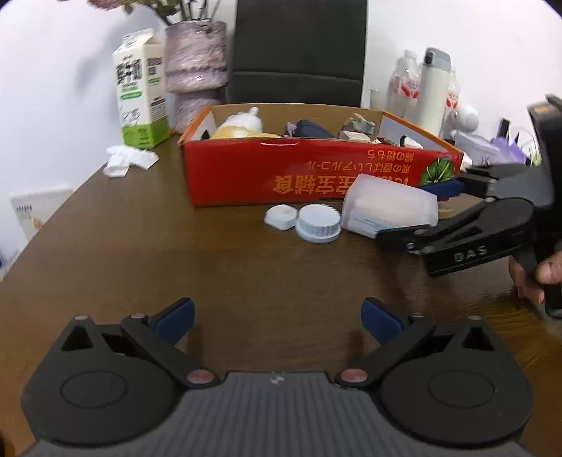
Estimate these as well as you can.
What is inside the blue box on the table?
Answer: The box on the table is red, not blue, and it holds a jumble of assorted items.
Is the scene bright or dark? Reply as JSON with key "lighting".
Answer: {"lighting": "bright"}
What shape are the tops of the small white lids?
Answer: Round
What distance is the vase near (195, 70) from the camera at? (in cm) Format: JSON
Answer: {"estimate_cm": 40.3}
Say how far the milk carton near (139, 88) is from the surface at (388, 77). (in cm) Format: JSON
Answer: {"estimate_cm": 55.7}
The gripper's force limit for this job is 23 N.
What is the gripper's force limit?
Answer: The gripper's force limit is 23 N.
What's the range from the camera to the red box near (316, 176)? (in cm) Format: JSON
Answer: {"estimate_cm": 25.9}
